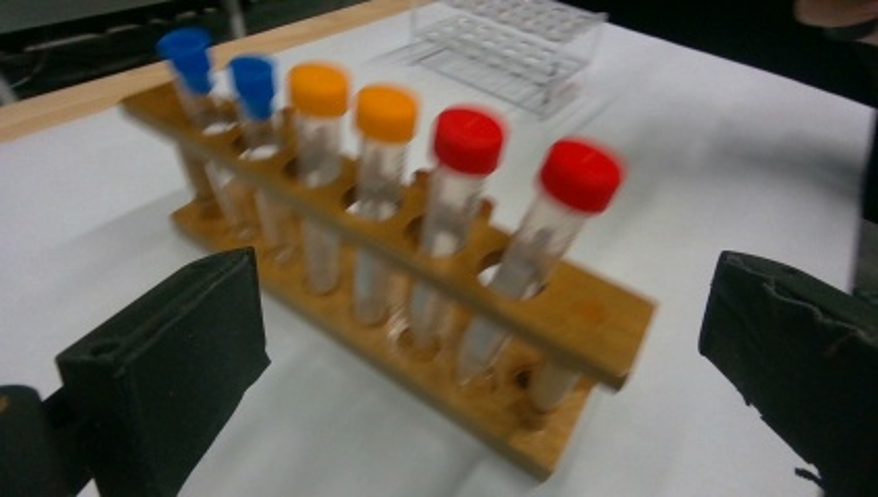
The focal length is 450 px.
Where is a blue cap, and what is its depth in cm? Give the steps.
Pixel: (251, 67)
Edges: (250, 57), (257, 119)
Span in pixels = √((257 − 250)² + (119 − 57)²) = 62 px
Actual span ≈ 2.2 cm
Distance = focal length × actual span / span in pixels = 450 × 2.2 / 62 = 16.0 cm
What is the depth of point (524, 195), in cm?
31.9
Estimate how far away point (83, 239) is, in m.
0.26
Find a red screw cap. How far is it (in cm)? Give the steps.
Pixel: (580, 174)
Edges: (563, 203), (596, 146)
Span in pixels = √((596 − 563)² + (203 − 146)²) = 66 px
Actual span ≈ 1.7 cm
Distance = focal length × actual span / span in pixels = 450 × 1.7 / 66 = 11.6 cm
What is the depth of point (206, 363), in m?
0.07
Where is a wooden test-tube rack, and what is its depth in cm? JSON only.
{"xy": [576, 326], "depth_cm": 13.6}
